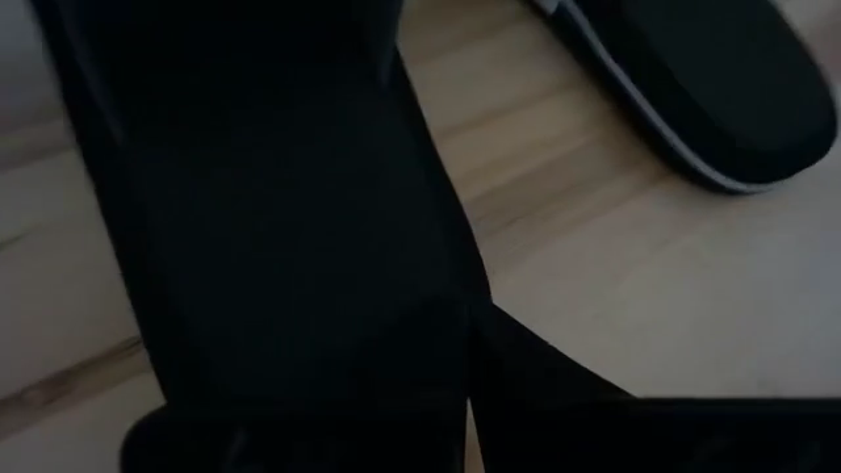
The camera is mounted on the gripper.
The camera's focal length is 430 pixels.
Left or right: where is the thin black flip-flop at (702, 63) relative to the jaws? right
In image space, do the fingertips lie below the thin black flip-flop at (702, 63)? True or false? True.
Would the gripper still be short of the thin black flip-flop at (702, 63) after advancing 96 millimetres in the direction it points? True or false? False.
